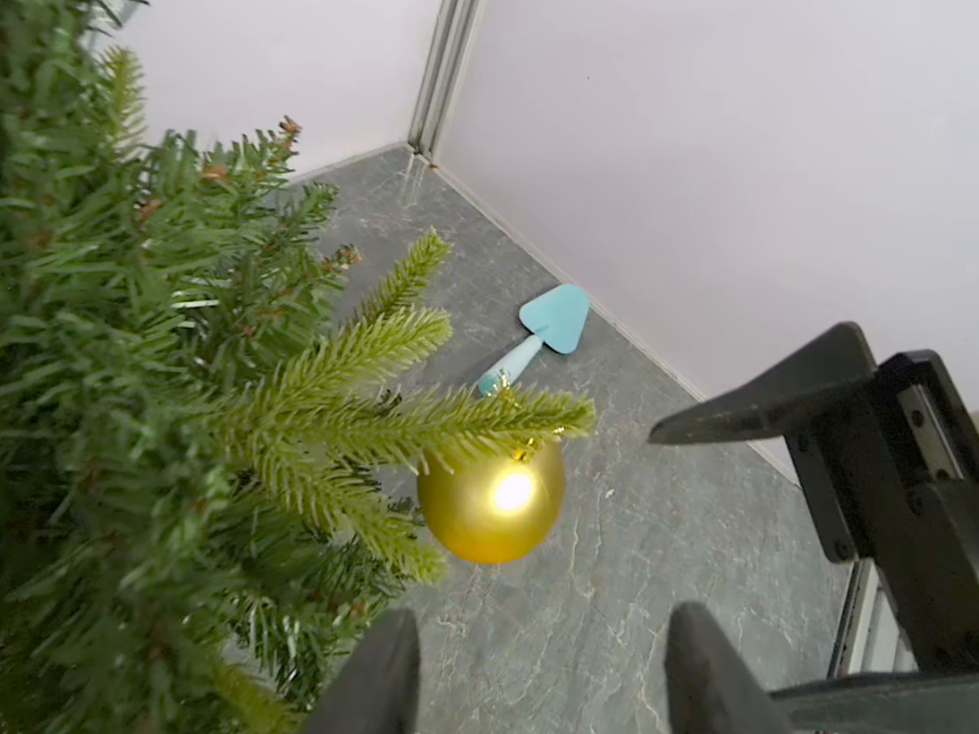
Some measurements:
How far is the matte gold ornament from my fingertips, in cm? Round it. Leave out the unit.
11
